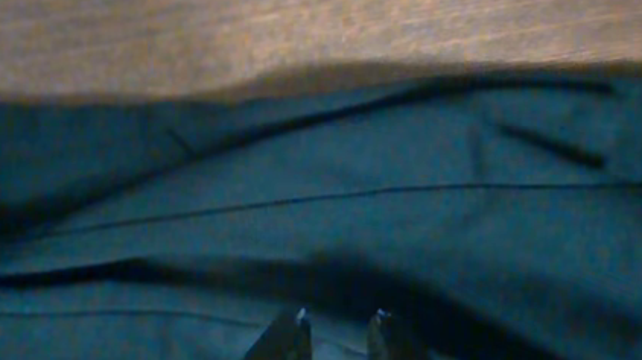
viewer distance to point 294,228 ... 17.9 cm
point 157,246 depth (from camera) ... 17.9 cm
point 519,34 camera range ... 17.0 cm
lens-to-point 484,246 distance ... 17.9 cm
measured depth of point 58,58 ... 17.1 cm
camera range to point 531,199 ... 17.7 cm
lens-to-point 426,67 distance ... 17.1 cm
